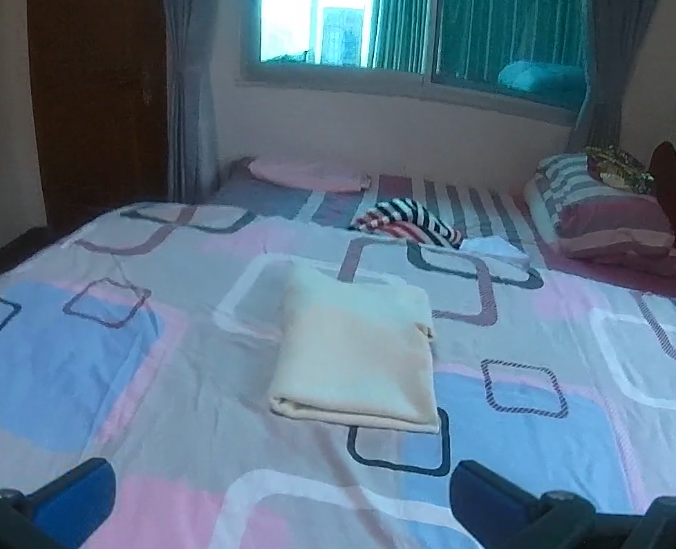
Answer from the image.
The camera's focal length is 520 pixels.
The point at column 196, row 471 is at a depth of 16.7 in.
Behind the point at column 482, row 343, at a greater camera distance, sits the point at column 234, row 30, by 60.8 in.
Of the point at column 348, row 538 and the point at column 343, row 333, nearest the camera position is the point at column 348, row 538.
